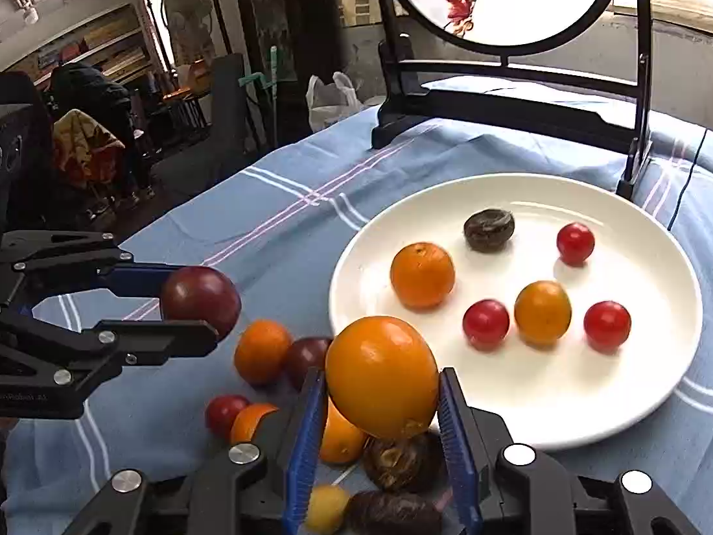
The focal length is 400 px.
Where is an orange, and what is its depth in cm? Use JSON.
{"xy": [382, 376], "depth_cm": 10.8}
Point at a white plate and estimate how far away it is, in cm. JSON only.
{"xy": [666, 388], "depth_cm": 16.1}
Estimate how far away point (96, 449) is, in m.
0.223
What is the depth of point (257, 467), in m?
0.075
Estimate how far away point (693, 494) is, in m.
0.140
